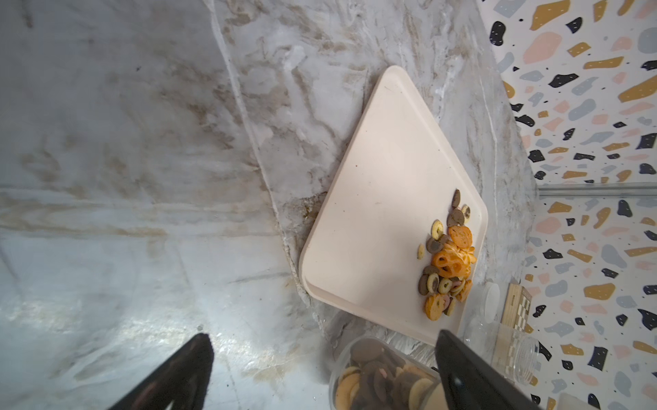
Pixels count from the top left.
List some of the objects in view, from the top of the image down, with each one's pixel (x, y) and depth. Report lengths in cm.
beige tray: [398, 173]; 30.0 cm
brown round cookie: [456, 217]; 38.7 cm
round orange cracker: [461, 236]; 38.7 cm
brown round cookie: [433, 246]; 35.6 cm
round orange cracker: [434, 306]; 35.5 cm
clear plastic jar: [511, 352]; 57.7 cm

